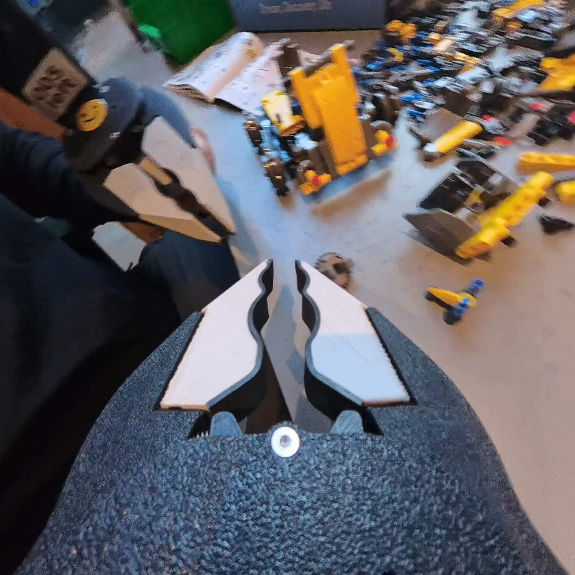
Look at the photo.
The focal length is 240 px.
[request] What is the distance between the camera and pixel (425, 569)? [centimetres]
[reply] 3.7 centimetres
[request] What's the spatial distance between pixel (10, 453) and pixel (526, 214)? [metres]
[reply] 0.396 metres
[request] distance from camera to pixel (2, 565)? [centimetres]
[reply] 17.9 centimetres
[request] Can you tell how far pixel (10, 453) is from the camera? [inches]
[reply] 6.8 inches
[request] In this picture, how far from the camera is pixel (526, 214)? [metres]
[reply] 0.161 metres
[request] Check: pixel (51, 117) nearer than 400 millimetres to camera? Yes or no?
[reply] yes
